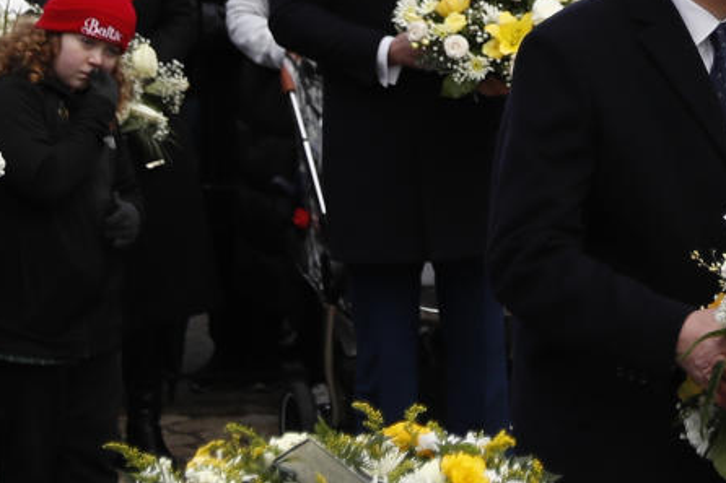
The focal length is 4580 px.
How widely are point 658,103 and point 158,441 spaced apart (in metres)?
7.85

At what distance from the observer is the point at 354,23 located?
14.1 metres

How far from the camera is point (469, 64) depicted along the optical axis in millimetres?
13318

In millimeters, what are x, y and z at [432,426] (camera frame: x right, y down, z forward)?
(130, 348, 8586)

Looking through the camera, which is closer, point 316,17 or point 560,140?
point 560,140

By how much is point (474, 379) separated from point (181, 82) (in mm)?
1838

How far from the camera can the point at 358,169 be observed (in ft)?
46.3

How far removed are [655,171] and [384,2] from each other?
17.5 ft

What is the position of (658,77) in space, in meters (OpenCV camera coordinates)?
(0.58, -0.32, 9.02)

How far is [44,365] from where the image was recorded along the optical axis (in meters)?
13.7

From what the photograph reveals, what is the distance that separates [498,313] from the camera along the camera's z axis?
579 inches

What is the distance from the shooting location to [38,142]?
13426mm

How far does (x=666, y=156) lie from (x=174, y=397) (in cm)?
1000

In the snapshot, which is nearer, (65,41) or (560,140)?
(560,140)

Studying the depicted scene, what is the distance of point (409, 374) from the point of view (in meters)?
14.3

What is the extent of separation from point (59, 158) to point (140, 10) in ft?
11.0

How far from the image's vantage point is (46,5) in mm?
13833

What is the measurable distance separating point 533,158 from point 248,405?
9.72 metres

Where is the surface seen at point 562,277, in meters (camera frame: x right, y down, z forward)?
(0.38, 0.07, 8.78)

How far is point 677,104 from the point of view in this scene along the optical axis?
9.01 meters
